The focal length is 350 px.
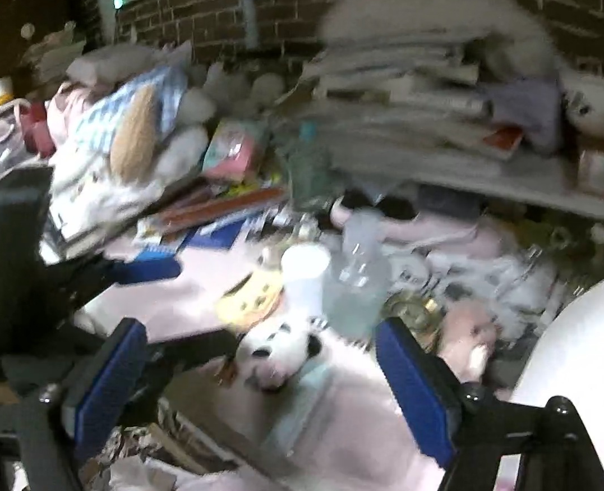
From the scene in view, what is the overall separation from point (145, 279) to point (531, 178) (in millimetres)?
381

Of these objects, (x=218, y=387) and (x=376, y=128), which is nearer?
(x=218, y=387)

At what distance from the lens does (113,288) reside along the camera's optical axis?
32.3cm

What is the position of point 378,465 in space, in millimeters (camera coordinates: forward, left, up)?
(188, -54, -143)

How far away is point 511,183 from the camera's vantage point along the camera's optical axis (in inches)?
11.85

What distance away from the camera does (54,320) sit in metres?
0.14

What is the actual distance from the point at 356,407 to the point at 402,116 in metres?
0.32

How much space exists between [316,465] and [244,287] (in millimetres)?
157

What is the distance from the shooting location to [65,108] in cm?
48.9

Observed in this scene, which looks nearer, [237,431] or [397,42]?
[237,431]

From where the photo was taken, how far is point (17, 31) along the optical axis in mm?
887

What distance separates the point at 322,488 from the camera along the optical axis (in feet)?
0.58

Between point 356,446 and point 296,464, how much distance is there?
4.1 centimetres

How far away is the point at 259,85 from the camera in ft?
1.88

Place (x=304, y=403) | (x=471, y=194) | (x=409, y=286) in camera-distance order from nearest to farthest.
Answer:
1. (x=304, y=403)
2. (x=409, y=286)
3. (x=471, y=194)

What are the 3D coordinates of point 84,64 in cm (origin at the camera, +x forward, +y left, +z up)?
(51.6, 42.6, 36.2)

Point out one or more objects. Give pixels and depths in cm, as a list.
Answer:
- spotted plush [285, 353]: 23.3 cm

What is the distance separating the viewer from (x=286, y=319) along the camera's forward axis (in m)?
0.29
